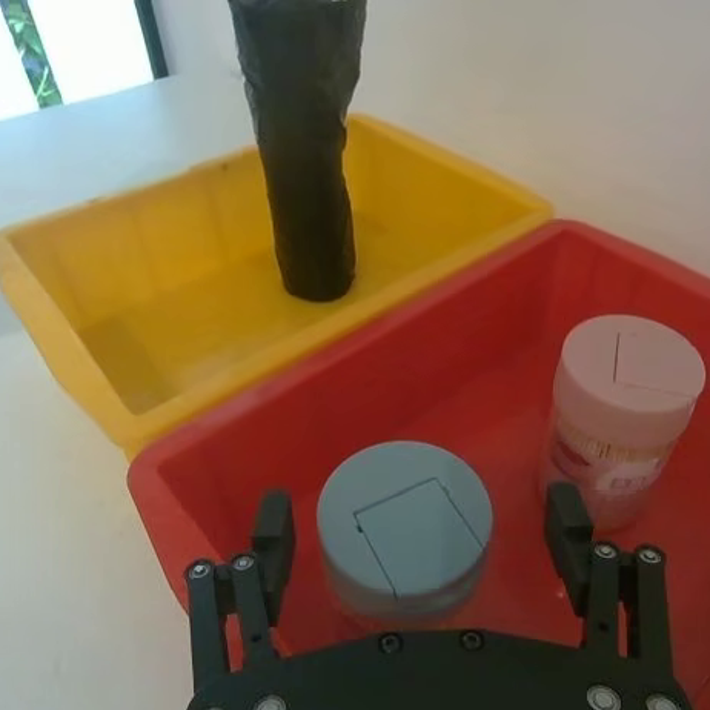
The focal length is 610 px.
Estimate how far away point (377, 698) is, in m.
0.10
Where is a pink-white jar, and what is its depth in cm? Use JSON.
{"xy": [626, 400], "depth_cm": 20.4}
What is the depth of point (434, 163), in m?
0.36
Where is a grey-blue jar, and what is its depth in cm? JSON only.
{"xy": [406, 523], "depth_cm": 16.9}
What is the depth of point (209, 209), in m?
0.37
